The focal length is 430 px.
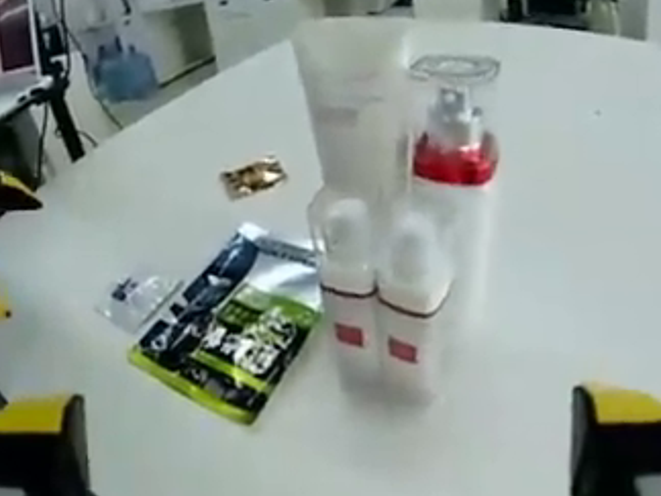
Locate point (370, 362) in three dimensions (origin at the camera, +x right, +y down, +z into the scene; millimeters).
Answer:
(20, 59, 216)

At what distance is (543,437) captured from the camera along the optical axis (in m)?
0.194

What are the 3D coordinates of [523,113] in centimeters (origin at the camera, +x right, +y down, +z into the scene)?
(25.1, -17.0, 49.6)

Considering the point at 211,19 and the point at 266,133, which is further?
the point at 211,19

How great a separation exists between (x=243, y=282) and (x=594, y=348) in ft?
0.823

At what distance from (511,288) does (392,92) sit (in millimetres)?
172

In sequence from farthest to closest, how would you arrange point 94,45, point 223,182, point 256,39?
point 94,45
point 256,39
point 223,182

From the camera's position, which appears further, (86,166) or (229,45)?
(229,45)

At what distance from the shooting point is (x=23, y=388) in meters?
0.255

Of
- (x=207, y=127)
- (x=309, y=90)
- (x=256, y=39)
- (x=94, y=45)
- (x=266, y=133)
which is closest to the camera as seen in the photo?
(x=309, y=90)

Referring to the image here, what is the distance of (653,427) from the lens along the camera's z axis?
7.0cm

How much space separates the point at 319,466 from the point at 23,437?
0.165m

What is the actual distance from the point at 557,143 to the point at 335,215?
37.0 cm

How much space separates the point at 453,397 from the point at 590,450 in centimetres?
15.7

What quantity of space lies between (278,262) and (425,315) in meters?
0.175

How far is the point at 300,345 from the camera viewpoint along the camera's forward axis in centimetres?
26.7

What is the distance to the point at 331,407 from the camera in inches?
9.20

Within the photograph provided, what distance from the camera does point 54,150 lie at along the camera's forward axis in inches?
68.68

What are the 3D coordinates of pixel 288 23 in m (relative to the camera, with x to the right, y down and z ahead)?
(-0.268, -1.426, 2.458)

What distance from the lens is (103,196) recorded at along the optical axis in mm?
472

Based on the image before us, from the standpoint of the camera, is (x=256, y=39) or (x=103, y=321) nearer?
(x=103, y=321)

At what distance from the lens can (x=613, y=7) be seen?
180.4cm

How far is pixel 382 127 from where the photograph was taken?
19.2 cm
